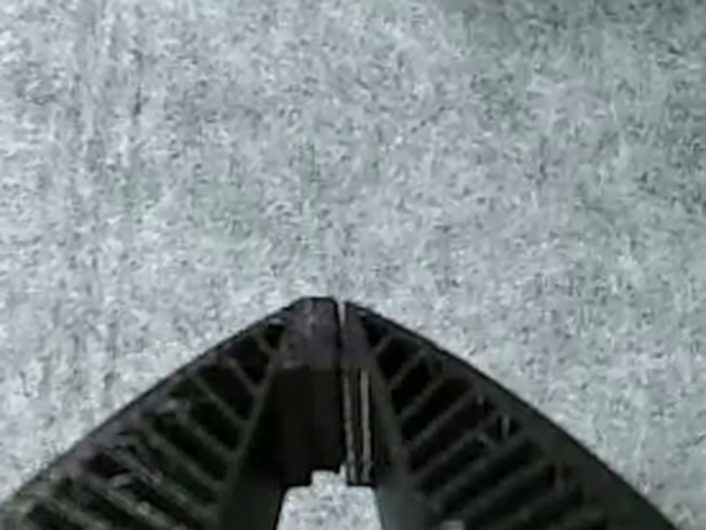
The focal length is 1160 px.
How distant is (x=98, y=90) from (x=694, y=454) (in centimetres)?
12.9

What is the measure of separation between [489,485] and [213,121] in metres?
0.13

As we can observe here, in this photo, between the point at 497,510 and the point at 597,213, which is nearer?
the point at 497,510

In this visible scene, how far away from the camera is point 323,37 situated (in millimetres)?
212

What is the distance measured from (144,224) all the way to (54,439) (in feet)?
0.15

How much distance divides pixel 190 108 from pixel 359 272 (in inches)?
1.74

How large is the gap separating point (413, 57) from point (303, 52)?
21 mm

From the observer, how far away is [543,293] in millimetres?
214

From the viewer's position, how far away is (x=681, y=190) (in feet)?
0.68

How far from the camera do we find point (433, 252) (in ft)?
0.71

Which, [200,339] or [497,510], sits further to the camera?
[200,339]

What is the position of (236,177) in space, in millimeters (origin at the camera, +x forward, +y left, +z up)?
(218, 22, 16)

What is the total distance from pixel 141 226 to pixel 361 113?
4.7 centimetres

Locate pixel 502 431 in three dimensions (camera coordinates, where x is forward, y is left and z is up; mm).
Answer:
(106, -14, -15)

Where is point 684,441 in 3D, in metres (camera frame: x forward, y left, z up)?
(0.214, -0.060, -0.032)

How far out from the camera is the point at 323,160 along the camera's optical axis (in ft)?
0.71

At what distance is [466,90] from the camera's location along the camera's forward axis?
210 mm

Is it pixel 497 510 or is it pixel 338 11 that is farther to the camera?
pixel 338 11

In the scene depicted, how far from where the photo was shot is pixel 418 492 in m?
0.10

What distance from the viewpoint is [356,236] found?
21.7 centimetres

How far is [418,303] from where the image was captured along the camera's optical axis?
0.713ft
